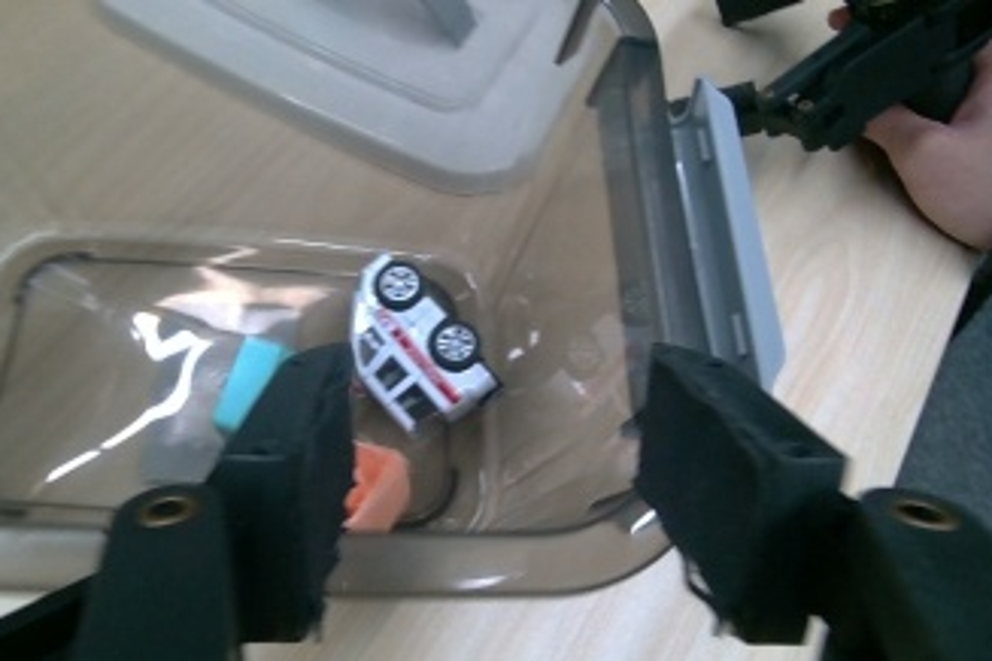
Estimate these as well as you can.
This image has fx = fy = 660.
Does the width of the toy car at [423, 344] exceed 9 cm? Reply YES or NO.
NO
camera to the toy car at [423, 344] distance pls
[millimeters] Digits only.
219
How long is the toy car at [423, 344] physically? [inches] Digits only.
2.2
